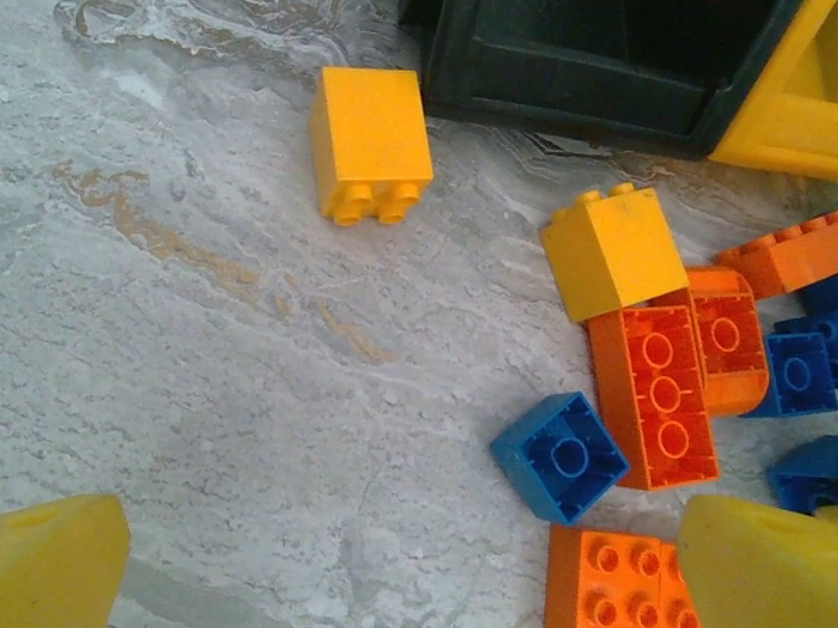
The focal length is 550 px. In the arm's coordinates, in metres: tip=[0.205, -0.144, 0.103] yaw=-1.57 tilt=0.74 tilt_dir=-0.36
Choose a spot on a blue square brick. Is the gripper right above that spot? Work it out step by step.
Blue square brick: pixel (802, 479)
Where the gripper would land: (314, 492)
Gap right in the picture ≈ 0.194 m
Gap up in the picture ≈ 0.001 m
Picture right, in the arm's axes = (cos(yaw), sin(yaw)) = (cos(-1.57), sin(-1.57)) = (0.001, -1.000)
Picture up, in the arm's axes = (-sin(yaw), cos(yaw)) = (1.000, 0.001)
Move = gap right × picture right + gap up × picture up = 0.194 × (0.001, -1.000) + 0.001 × (1.000, 0.001) = (0.001, -0.194) m
Target = tip + move = (0.205, -0.144) + (0.001, -0.194) = (0.206, -0.338) m
Length of the move = √(0.001² + (-0.194)²) = 0.194 m
Lined up (within 0.02 m)? 0.194 ≥ 0.02, so no
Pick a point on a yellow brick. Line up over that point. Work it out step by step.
Yellow brick: pixel (366, 120)
Where the gripper would land: (314, 492)
Gap right in the picture ≈ 0.007 m
Gap up in the picture ≈ 0.113 m
Picture right, in the arm's axes = (cos(yaw), sin(yaw)) = (cos(-1.57), sin(-1.57)) = (0.001, -1.000)
Picture up, in the arm's axes = (-sin(yaw), cos(yaw)) = (1.000, 0.001)
Move = gap right × picture right + gap up × picture up = 0.007 × (0.001, -1.000) + 0.113 × (1.000, 0.001) = (0.113, -0.007) m
Target = tip + move = (0.205, -0.144) + (0.113, -0.007) = (0.318, -0.151) m
Length of the move = √(0.113² + (-0.007)²) = 0.113 m
Lined up already (within 0.02 m)? 0.113 ≥ 0.02, so no
